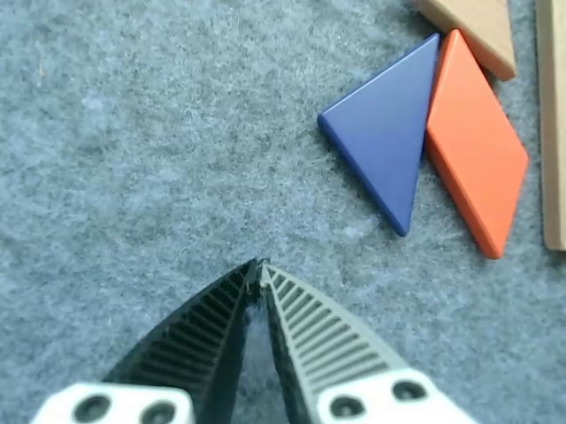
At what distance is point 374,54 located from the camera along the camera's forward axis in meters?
0.135

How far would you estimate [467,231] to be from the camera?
5.28 inches

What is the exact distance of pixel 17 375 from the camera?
0.415ft

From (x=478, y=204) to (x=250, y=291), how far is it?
0.251 ft

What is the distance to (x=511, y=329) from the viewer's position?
0.134 metres

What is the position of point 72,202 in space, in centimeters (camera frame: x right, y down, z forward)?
(-6.8, -0.3, 12.9)

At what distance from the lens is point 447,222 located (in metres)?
0.134

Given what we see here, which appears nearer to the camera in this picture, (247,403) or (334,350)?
(334,350)

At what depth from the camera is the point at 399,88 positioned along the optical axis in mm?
125

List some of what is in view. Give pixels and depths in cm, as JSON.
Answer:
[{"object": "blue triangle", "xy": [388, 146], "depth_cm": 12.4}, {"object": "orange parallelogram", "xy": [473, 149], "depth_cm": 12.7}, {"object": "tan triangle", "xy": [473, 26], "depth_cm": 12.7}]

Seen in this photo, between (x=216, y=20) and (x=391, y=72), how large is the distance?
60 millimetres

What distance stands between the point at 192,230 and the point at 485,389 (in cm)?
11.0

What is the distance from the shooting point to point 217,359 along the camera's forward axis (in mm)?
88

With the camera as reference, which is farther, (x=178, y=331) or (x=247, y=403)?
(x=247, y=403)

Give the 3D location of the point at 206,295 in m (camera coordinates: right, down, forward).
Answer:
(-0.021, 0.023, 0.107)

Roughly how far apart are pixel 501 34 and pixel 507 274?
7.9 centimetres

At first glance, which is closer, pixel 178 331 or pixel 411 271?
pixel 178 331

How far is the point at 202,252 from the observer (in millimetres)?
131
